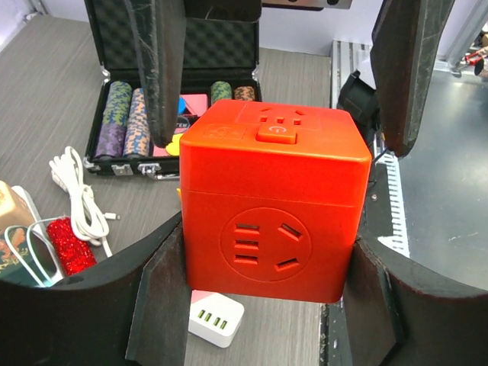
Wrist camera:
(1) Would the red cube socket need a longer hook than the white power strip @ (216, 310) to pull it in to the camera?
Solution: yes
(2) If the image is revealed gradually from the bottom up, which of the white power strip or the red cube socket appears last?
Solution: the red cube socket
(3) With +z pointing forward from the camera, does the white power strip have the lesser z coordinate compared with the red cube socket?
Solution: yes
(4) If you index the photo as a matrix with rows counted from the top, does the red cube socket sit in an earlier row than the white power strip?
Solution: yes
